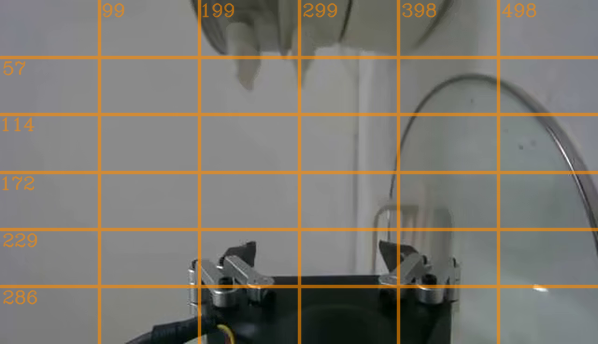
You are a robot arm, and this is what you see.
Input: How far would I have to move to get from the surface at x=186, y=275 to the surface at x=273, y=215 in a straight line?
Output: 22.2 centimeters.
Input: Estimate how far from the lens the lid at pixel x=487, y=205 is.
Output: 21.5 centimeters.
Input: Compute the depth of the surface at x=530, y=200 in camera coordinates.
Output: 17.6 centimeters.
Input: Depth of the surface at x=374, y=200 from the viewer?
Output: 50.5 centimeters.
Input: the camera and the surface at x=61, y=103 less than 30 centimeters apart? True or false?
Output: False.
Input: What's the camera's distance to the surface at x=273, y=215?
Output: 64.2 centimeters.
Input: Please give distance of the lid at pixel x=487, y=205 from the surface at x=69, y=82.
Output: 75.8 centimeters.
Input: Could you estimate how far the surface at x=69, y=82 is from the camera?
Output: 61.9 centimeters.
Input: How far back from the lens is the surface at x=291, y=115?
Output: 64.1 centimeters.
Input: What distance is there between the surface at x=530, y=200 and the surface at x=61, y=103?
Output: 78.2 centimeters.
